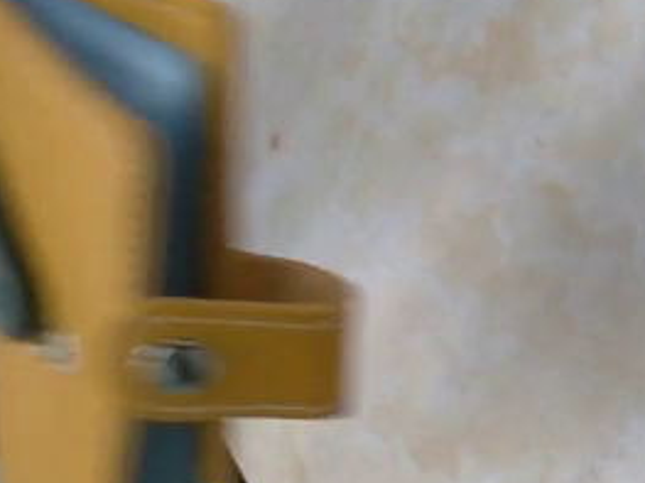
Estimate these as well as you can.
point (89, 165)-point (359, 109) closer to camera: Point (89, 165)
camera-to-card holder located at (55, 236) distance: 6.9 in
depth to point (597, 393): 12.6 in
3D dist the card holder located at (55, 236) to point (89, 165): 0.9 in
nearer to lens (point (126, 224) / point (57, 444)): Point (126, 224)
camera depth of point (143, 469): 7.0 in
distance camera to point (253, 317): 6.4 in
